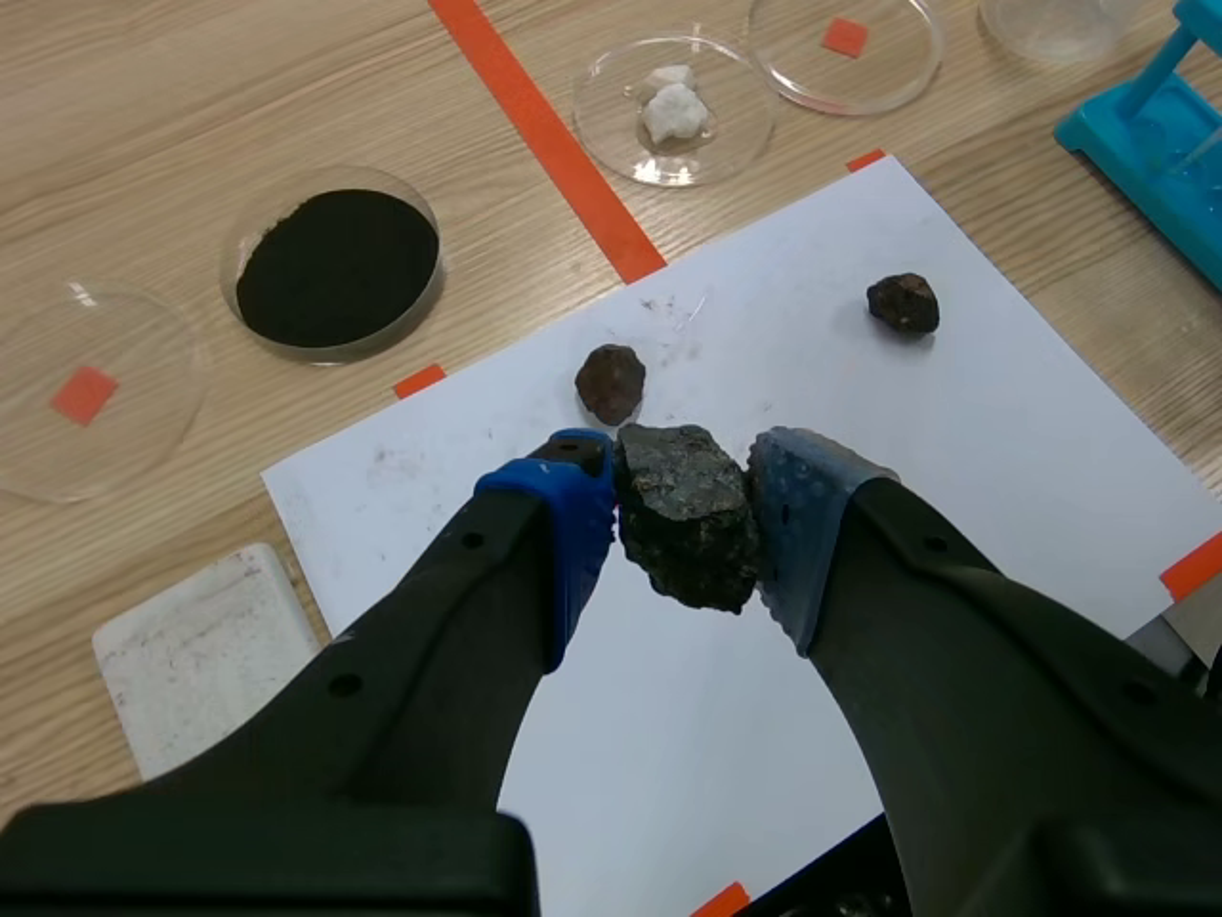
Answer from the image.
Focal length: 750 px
1. 4 cm wide hole, the dark mineral pass or not
Format: JSON
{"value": true}
2. Length of the dark mineral (longest side), in centimetres? Format: JSON
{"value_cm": 3.4}
3. Distance between the dark mineral at (x=688, y=537) and the white streak plate at (x=201, y=660) please
Report lengths in centimetres. Format: JSON
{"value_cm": 18.5}
